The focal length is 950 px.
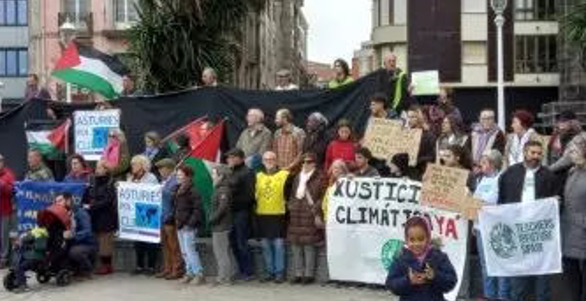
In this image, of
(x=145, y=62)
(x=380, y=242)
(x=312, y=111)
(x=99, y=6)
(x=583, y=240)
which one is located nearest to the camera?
(x=583, y=240)

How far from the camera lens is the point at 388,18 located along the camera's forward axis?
51827 mm

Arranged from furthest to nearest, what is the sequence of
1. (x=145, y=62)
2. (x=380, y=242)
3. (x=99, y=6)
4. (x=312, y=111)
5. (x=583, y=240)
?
1. (x=99, y=6)
2. (x=145, y=62)
3. (x=312, y=111)
4. (x=380, y=242)
5. (x=583, y=240)

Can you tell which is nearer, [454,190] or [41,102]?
[454,190]

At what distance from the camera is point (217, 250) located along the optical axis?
12952 mm

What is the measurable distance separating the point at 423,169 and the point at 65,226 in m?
5.01

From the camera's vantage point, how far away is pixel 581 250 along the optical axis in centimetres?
964

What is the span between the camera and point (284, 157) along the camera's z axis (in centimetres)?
1327

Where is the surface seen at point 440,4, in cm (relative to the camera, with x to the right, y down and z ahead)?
(791, -781, 5032)

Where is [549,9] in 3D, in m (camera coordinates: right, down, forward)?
(13.77, -7.55, 50.12)

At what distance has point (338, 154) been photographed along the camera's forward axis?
12.8 metres

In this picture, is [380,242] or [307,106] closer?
[380,242]

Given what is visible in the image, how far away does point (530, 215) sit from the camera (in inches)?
402

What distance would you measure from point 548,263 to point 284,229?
13.1ft

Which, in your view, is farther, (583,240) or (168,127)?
(168,127)

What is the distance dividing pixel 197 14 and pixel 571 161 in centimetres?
1268

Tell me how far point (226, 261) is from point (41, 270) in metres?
2.50

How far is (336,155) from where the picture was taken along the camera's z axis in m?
12.8

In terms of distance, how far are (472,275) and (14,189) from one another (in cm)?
759

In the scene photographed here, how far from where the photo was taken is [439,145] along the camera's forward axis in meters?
12.4

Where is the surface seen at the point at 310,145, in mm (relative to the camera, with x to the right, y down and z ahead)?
(248, -73, 13151)

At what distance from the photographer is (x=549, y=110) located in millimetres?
47282

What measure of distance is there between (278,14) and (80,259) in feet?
219
